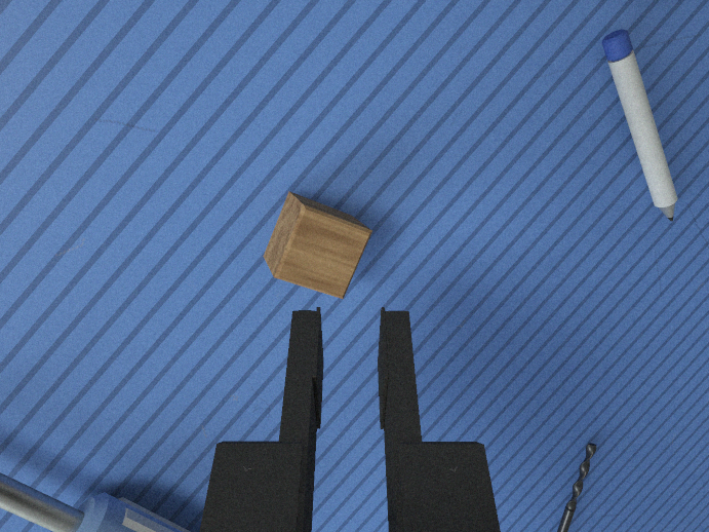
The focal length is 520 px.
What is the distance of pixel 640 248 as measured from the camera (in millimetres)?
232

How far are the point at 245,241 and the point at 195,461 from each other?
0.088m

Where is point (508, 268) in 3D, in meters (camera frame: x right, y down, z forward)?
(0.063, 0.001, 0.214)

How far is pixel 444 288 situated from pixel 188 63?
12.1 centimetres

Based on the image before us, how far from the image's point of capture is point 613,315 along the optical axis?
240 millimetres

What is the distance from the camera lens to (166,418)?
0.617ft

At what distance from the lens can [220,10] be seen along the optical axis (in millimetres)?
153

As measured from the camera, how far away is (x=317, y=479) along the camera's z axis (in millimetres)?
217

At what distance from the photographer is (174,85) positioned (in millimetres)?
156

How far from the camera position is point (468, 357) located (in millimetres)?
222

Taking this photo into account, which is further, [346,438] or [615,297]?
[615,297]

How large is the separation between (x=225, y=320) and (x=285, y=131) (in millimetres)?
68

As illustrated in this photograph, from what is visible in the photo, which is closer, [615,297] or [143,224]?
[143,224]

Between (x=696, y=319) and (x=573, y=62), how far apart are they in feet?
0.487

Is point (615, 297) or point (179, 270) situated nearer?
point (179, 270)

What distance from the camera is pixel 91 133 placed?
6.02 inches

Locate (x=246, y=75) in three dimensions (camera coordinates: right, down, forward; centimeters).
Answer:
(-3.3, -5.9, 16.1)

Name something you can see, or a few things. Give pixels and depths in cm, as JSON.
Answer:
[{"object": "block", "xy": [316, 245], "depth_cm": 15.9}, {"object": "screwdriver", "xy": [84, 521], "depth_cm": 17.3}, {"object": "pen", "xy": [640, 119], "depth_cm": 20.1}]
